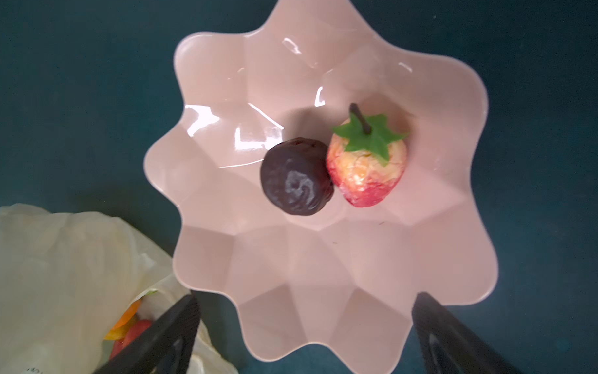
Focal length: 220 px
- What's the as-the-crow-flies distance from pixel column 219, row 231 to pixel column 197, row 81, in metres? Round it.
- Approx. 0.13 metres.
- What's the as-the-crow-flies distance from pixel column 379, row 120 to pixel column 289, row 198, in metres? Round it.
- Approx. 0.08 metres.
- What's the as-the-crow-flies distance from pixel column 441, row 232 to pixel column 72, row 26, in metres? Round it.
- Approx. 0.47 metres.
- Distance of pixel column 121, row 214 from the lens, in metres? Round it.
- Approx. 0.33 metres.
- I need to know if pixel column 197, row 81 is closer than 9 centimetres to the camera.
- No.
